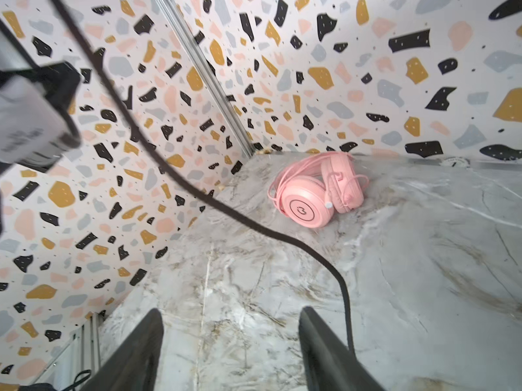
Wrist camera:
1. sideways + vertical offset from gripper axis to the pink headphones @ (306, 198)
right 5.5 in / down 3.8 in
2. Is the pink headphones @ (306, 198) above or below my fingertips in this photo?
above
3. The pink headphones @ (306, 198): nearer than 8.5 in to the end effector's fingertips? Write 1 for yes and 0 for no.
0
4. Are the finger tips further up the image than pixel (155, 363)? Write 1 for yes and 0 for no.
1
